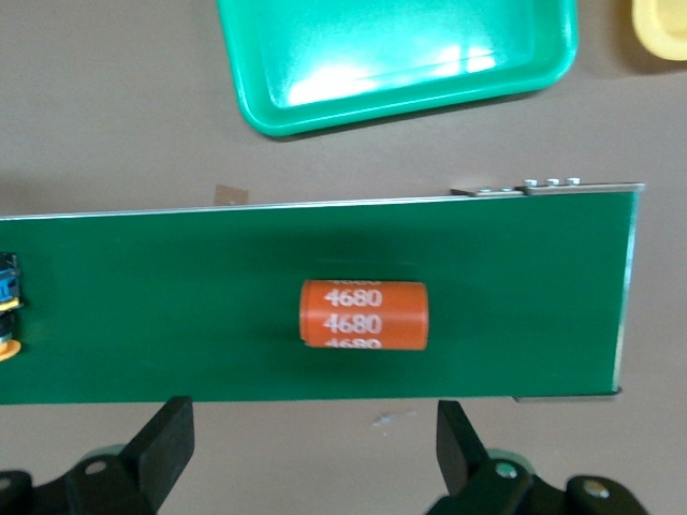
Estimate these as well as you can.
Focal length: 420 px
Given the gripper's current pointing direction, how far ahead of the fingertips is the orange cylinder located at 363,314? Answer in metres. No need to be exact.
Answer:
0.10m
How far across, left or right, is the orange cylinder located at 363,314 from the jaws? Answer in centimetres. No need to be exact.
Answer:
2cm right
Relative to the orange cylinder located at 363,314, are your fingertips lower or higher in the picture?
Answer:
lower
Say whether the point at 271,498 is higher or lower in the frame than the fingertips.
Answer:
lower
